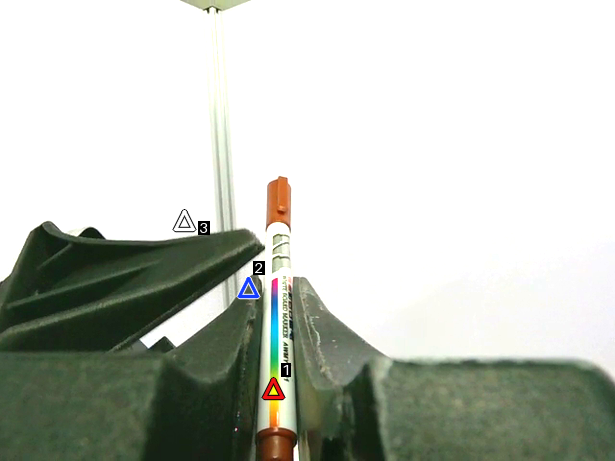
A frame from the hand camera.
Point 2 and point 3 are 74.1 cm apart.
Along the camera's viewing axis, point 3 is 83.1 cm out.
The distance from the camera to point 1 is 10.4 cm.
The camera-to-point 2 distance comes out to 12.8 cm.
